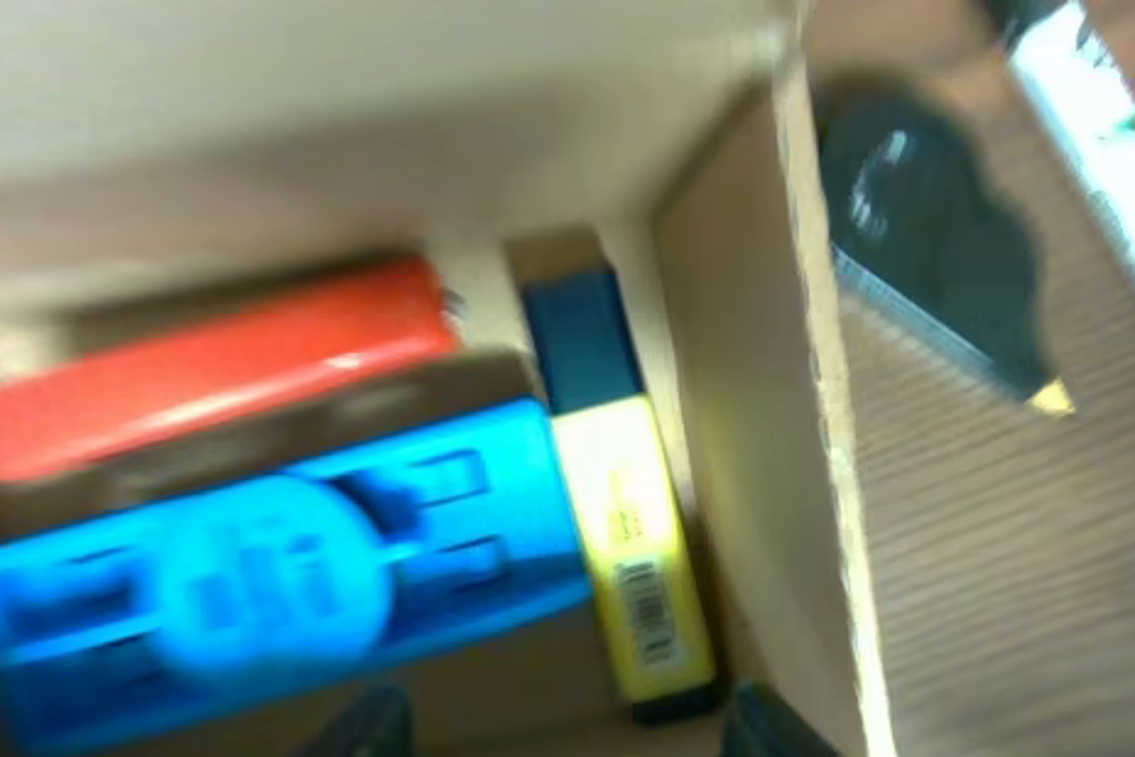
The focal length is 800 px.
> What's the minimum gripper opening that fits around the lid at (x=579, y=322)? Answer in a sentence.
The true width of the lid at (x=579, y=322) is 2.2 cm.
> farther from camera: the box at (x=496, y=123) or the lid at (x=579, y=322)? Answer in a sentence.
Depth comparison of the box at (x=496, y=123) and the lid at (x=579, y=322): the farther is the lid.
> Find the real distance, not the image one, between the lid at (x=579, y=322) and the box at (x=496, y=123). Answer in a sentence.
Going straight from the lid at (x=579, y=322) to the box at (x=496, y=123) covers 7.6 cm.
